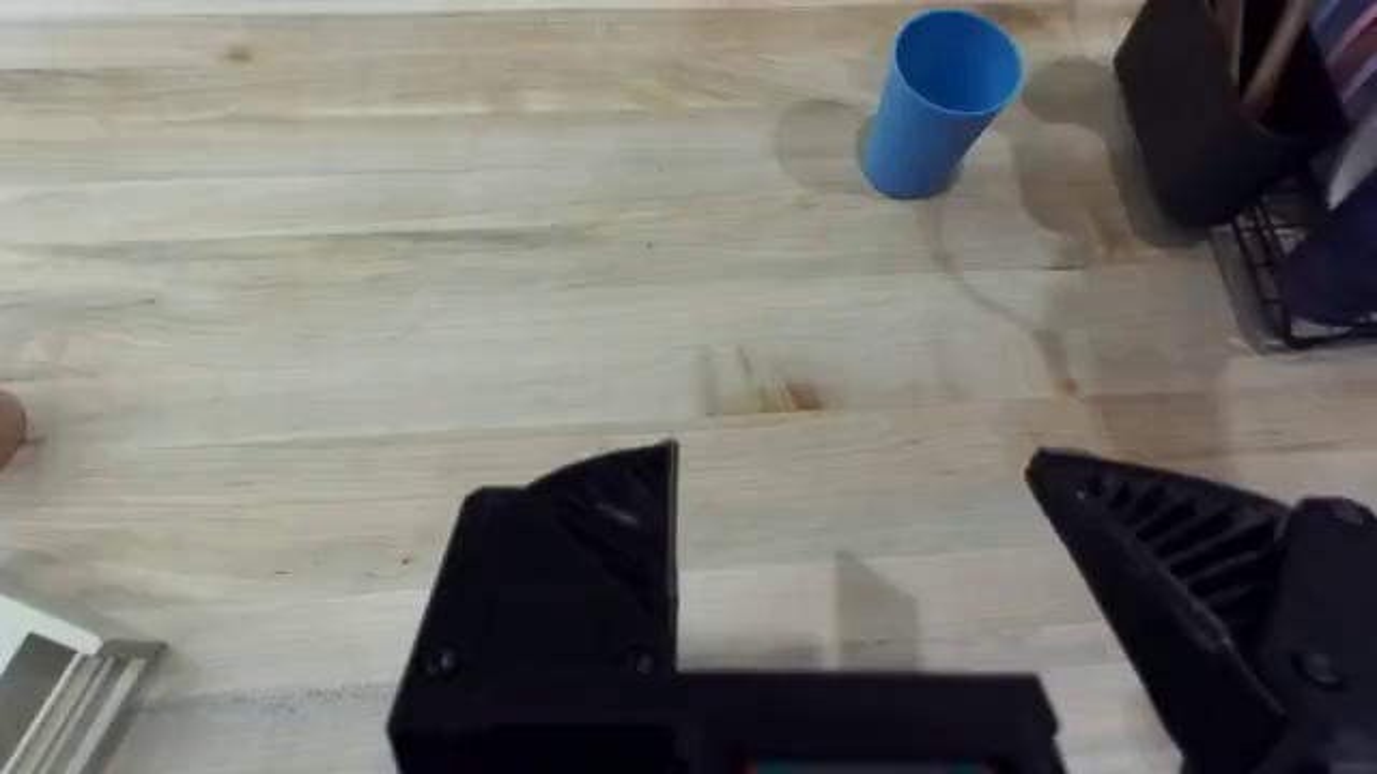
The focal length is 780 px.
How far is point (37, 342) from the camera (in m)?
0.476
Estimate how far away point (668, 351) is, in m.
0.495
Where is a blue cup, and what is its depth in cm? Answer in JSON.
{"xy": [954, 82], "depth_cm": 50.3}
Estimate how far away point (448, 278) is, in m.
0.503
